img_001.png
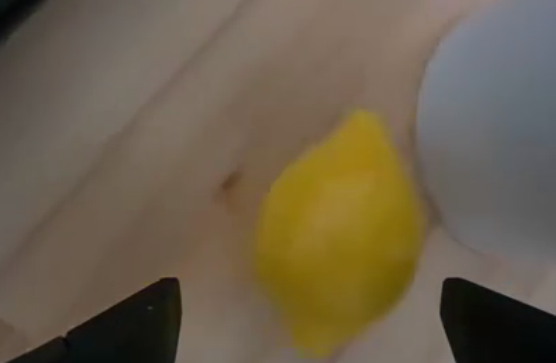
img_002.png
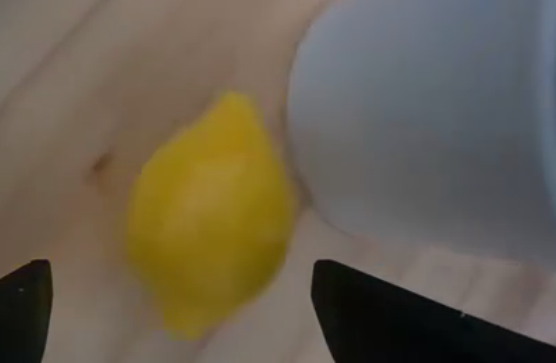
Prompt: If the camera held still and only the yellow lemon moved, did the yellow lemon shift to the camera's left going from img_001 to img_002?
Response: yes

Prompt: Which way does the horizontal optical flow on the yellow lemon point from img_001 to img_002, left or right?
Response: left

